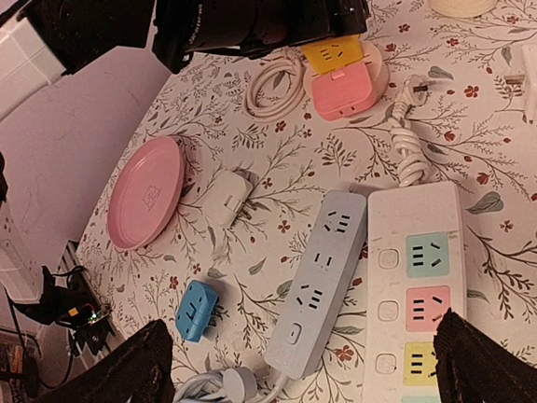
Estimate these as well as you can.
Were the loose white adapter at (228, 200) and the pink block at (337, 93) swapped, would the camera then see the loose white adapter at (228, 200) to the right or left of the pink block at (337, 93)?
Right.

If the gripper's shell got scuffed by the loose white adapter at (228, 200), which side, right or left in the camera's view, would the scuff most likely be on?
Left.

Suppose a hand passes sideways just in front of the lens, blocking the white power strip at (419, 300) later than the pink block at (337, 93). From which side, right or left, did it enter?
Left.

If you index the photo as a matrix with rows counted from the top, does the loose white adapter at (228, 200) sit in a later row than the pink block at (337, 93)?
Yes.

